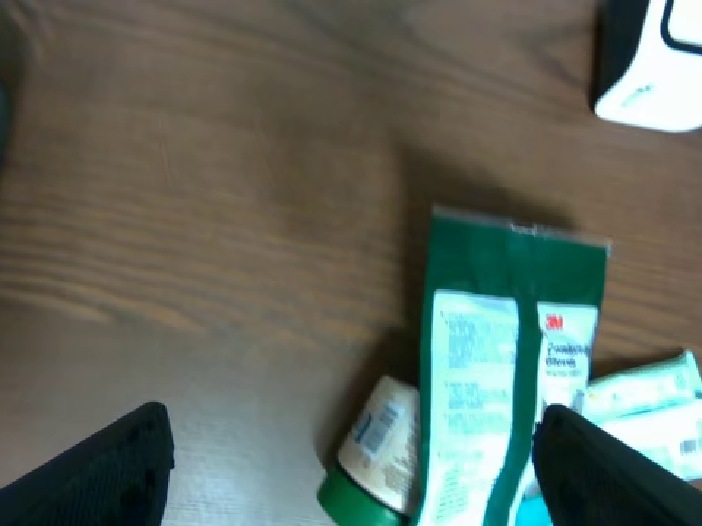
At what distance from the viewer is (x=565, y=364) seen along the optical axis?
0.903 ft

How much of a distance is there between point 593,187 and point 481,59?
5.06 inches

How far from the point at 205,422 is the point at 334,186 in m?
0.178

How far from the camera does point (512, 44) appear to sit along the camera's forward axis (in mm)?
363

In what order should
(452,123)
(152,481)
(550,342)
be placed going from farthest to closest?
(452,123), (550,342), (152,481)

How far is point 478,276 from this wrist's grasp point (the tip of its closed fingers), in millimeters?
176

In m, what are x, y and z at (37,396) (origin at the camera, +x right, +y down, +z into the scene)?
(-0.193, 0.083, 0.290)

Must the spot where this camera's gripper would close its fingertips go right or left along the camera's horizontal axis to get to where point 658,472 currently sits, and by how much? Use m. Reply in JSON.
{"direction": "right", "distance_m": 0.045}

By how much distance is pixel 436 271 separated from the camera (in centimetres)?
24.6

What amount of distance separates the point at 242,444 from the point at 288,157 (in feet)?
0.635

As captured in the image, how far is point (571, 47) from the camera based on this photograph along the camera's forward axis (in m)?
0.369

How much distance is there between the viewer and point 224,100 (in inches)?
12.87

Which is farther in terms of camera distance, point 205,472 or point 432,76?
point 432,76

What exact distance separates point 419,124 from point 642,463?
0.304 metres

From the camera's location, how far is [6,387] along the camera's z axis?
0.944 feet

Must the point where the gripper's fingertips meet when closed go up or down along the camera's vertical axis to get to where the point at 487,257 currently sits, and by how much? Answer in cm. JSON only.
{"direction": "up", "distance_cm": 3.7}

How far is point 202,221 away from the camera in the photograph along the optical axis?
31.5cm

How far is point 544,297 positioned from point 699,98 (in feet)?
0.646

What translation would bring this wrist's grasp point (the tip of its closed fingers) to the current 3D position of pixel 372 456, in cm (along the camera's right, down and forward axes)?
(1.3, 7.1, 16.2)

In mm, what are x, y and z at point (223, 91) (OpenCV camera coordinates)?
(-89, -119, 328)

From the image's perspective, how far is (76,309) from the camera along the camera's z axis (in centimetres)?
29.9

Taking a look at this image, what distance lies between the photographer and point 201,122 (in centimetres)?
32.3

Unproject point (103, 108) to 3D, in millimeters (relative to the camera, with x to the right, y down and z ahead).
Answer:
(-166, -103, 315)

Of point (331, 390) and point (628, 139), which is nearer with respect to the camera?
point (331, 390)

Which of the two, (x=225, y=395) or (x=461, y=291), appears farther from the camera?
(x=225, y=395)

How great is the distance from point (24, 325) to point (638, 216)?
0.434 meters

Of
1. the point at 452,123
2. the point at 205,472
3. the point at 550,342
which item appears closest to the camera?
the point at 550,342
